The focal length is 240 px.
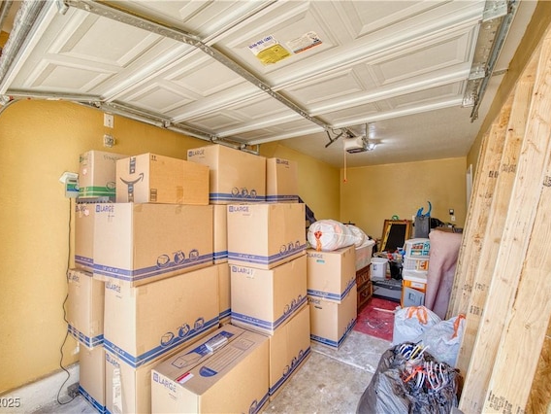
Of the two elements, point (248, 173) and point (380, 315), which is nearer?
point (248, 173)

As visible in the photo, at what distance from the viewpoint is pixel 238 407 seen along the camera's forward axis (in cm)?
139

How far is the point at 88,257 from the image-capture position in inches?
69.0

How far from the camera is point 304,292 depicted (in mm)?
2240

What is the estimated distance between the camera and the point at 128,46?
4.07ft

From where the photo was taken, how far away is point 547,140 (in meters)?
0.95

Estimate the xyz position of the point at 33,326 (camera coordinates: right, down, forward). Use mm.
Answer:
(-1687, 828, 1684)

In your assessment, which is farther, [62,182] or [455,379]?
[62,182]

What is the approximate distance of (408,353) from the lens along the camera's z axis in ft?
4.87

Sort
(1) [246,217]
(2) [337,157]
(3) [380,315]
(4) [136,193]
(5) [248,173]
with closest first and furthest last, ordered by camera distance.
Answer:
(4) [136,193], (1) [246,217], (5) [248,173], (3) [380,315], (2) [337,157]

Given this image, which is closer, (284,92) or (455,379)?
(455,379)

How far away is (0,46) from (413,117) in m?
3.52

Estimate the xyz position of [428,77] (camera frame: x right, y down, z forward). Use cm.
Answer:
(100, -85, 158)

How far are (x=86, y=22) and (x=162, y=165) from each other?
77 centimetres

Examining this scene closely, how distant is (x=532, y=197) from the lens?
3.22 feet

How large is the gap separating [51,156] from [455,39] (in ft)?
8.63

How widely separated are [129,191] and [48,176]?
0.68m

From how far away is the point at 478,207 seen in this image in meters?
1.88

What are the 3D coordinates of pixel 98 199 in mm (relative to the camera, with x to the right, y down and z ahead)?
(-1307, -53, 1785)

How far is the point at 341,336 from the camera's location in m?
2.38

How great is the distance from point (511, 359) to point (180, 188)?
189cm

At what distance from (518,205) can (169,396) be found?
1.90 meters

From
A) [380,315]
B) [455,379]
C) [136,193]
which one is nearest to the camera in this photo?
[455,379]
